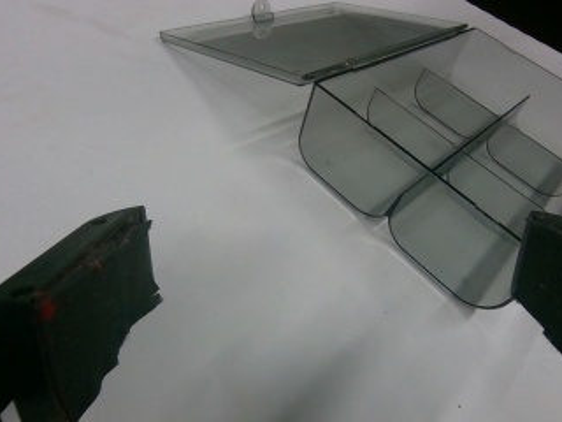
1. In this picture, how far from the camera is the surface at (436, 400)? Tell me briefly.
Approximately 0.136 m.
2. What's the camera depth reading for the surface at (188, 252)? Tell me briefly.
About 0.153 m from the camera.
3. i need the depth for the surface at (162, 125)
Answer in a sentence.
The surface at (162, 125) sits about 0.197 m away.
4. please estimate depth for the surface at (239, 327)
Tell me briefly.
Close to 0.138 m.
